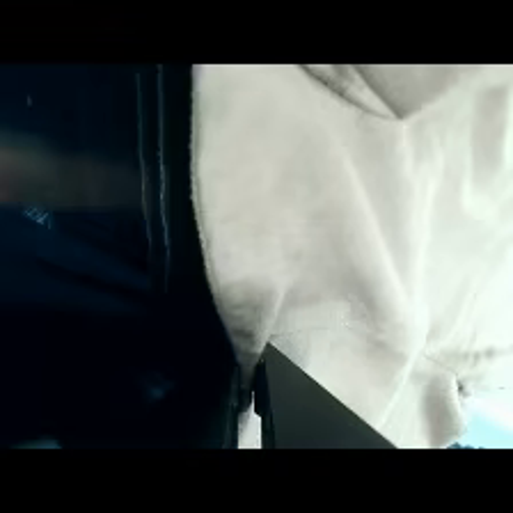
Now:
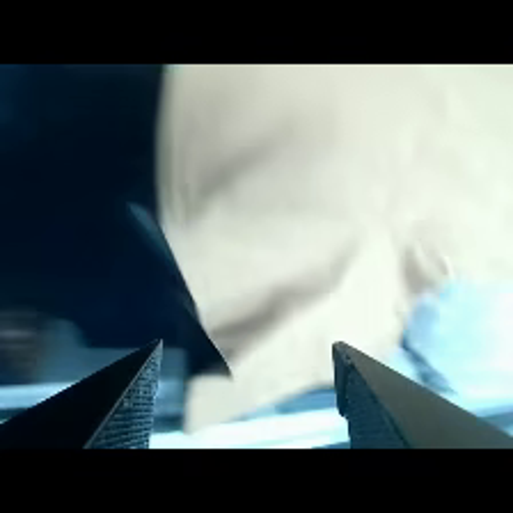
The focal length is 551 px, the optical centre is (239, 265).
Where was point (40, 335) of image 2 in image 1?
out of view
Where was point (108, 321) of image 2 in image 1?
out of view
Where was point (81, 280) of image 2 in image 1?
out of view
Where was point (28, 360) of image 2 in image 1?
out of view
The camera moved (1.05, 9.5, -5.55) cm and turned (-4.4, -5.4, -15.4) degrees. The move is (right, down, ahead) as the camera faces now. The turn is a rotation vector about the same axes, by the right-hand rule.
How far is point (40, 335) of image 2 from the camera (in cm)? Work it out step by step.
Match in image 1: out of view, so can't triangulate
Depth by eye: about 26.6 cm
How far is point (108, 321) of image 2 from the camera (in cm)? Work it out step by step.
Match in image 1: out of view, so can't triangulate
Depth by eye: about 28.3 cm
